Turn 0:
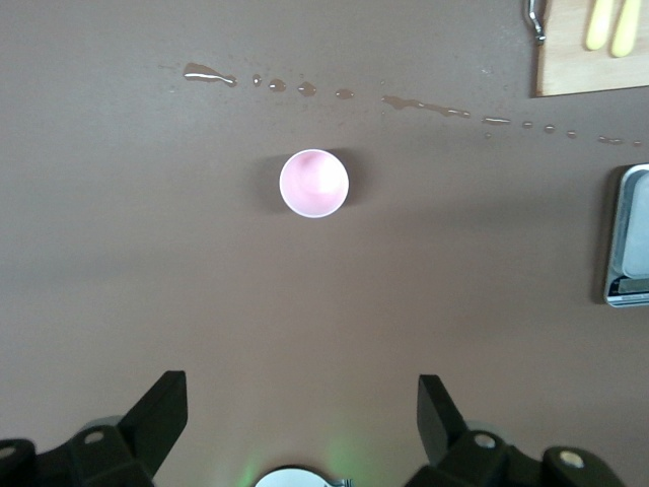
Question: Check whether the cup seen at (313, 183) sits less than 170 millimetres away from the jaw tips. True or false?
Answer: False

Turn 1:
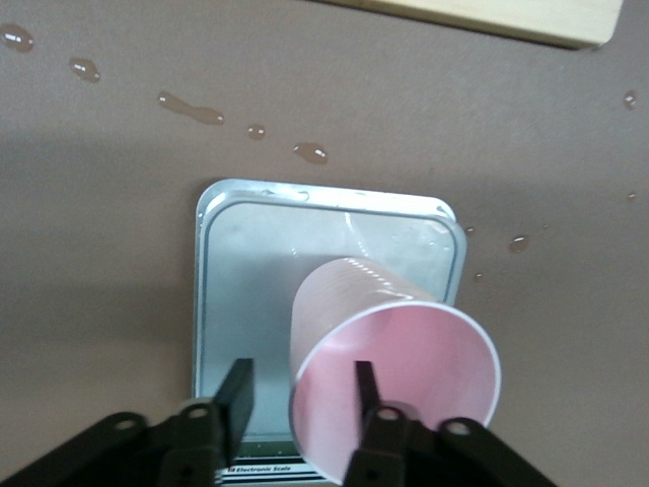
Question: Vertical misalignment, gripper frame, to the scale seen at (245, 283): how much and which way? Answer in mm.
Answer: Approximately 40 millimetres up.

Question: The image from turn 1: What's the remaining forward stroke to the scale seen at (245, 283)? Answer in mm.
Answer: 42 millimetres ahead.

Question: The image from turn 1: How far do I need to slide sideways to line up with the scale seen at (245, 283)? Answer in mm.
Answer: Roughly 32 millimetres to the left for the scale seen at (245, 283).

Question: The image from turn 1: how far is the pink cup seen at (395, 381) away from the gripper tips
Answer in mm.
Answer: Roughly 59 millimetres.

